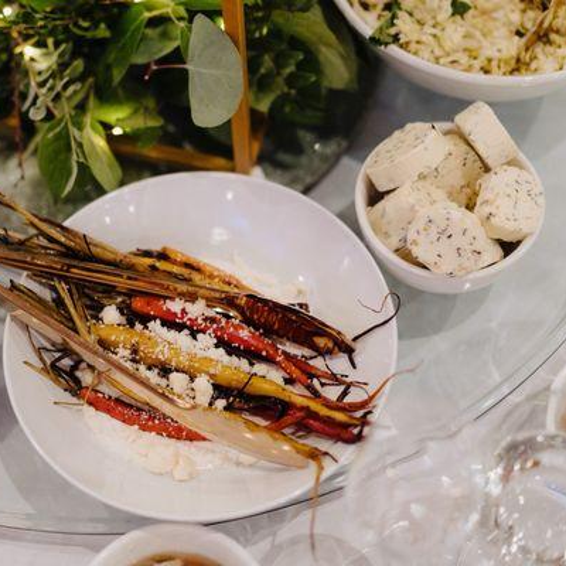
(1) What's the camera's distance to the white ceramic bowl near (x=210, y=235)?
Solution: The white ceramic bowl near (x=210, y=235) sits 36.7 inches from the camera.
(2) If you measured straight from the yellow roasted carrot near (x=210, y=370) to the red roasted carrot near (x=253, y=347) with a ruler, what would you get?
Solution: distance from the yellow roasted carrot near (x=210, y=370) to the red roasted carrot near (x=253, y=347) is roughly 1.4 inches
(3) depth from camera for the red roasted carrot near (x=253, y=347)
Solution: From the viewpoint of this photo, the red roasted carrot near (x=253, y=347) is 33.4 inches away.
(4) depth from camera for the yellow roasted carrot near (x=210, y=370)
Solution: The yellow roasted carrot near (x=210, y=370) lies at roughly 33.0 inches from the camera.
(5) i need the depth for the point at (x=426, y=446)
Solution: Relative to the camera, the point at (x=426, y=446) sits at a depth of 32.4 inches.
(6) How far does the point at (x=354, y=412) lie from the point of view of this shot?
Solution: The camera depth at the point at (x=354, y=412) is 32.4 inches.
